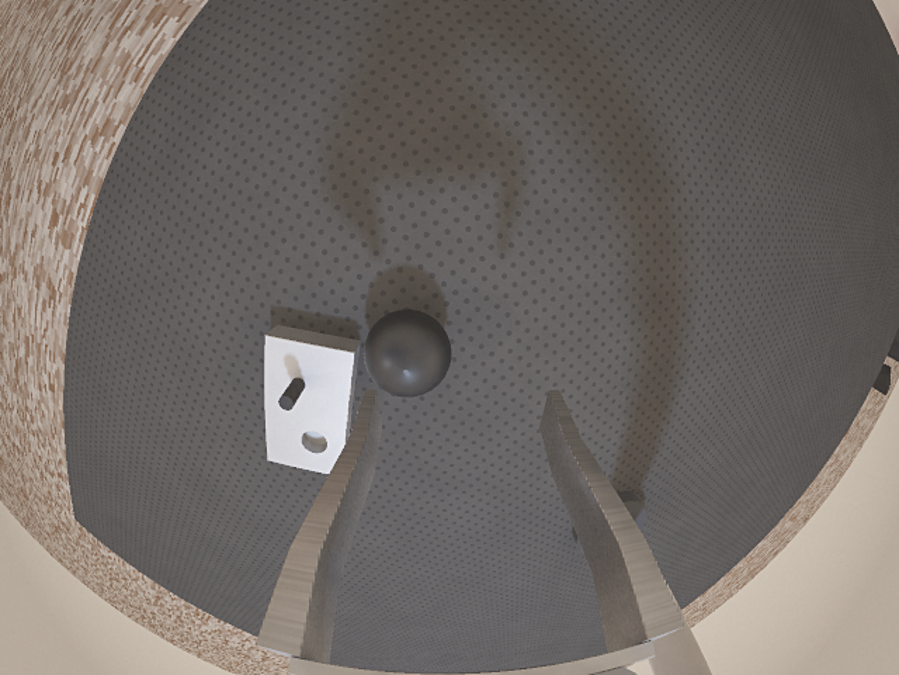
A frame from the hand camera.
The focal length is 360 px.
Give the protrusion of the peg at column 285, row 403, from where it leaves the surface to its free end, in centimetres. 3
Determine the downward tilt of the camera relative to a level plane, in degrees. 70
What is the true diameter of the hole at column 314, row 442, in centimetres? 2
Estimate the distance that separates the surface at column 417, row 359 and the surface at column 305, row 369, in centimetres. 9
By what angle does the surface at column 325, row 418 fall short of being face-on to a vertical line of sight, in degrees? 0
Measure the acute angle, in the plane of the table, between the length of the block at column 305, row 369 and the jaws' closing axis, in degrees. 78
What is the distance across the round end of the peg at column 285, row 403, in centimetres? 1
